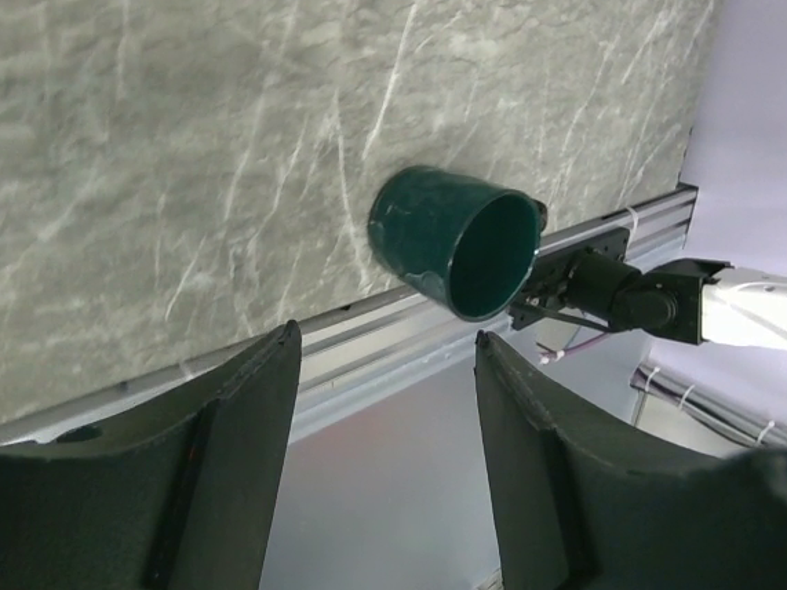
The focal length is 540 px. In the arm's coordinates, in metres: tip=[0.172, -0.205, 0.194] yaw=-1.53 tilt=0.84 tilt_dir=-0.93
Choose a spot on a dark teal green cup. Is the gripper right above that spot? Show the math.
Dark teal green cup: at (458, 236)
Where the gripper would land: (153, 191)
Gap right in the picture ~ 0.137 m
Gap up in the picture ~ -0.036 m
Picture right, in the arm's axes = (cos(yaw), sin(yaw)) = (cos(-1.53), sin(-1.53)) = (0.041, -0.999)
Picture up, in the arm's axes = (-sin(yaw), cos(yaw)) = (0.999, 0.041)
Move = gap right * picture right + gap up * picture up = 0.137 * (0.041, -0.999) + (-0.036) * (0.999, 0.041) = (-0.030, -0.138) m
Goal = tip + move = (0.172, -0.205) + (-0.030, -0.138) = (0.142, -0.343) m
Distance to move = sqrt((-0.030)**2 + (-0.138)**2) = 0.141 m
Lined up (within 0.02 m)? 0.141 >= 0.02, so no
